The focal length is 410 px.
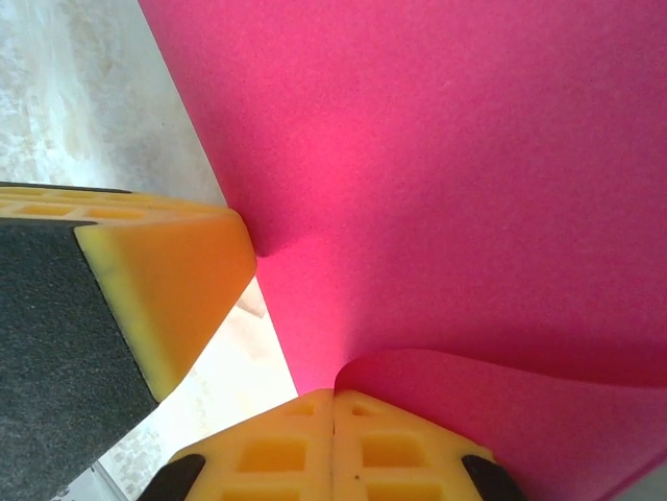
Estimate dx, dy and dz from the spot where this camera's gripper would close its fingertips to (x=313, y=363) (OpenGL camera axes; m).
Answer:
(-0.006, 0.008, -0.008)

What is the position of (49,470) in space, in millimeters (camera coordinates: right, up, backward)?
(-45, -34, -64)

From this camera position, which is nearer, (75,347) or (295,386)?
(75,347)

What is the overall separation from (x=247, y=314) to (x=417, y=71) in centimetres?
8.1

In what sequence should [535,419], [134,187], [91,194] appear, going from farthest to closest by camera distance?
[134,187] → [91,194] → [535,419]

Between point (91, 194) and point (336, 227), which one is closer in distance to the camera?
point (336, 227)

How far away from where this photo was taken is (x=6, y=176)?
310 mm

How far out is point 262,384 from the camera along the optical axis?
0.405 feet

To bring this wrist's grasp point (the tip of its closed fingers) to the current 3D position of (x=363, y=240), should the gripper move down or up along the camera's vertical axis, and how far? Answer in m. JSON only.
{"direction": "up", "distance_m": 0.038}

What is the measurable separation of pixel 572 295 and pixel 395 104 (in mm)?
38

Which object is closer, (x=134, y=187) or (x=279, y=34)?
(x=279, y=34)

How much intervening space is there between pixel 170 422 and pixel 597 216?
212mm

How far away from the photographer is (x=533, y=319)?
60 mm

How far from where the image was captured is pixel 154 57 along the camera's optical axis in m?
0.11

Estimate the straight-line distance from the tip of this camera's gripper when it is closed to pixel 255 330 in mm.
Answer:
35

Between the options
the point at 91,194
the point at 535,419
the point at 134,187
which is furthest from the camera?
the point at 134,187

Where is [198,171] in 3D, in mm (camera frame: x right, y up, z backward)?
(-37, 23, -111)

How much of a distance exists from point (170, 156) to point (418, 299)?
0.09 metres

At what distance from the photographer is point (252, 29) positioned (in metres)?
0.08

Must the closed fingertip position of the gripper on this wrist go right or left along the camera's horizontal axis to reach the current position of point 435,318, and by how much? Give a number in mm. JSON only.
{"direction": "right", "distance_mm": 17}

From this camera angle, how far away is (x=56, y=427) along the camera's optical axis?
6.4 centimetres

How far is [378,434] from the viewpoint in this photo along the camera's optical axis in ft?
0.23

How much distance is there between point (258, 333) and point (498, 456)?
2.75 inches

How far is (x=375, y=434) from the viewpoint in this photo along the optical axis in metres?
0.07

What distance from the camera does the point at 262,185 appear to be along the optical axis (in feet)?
0.30

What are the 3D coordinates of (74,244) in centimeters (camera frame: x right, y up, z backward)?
(-4.1, 0.2, -6.4)

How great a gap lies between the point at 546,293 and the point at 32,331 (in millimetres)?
76
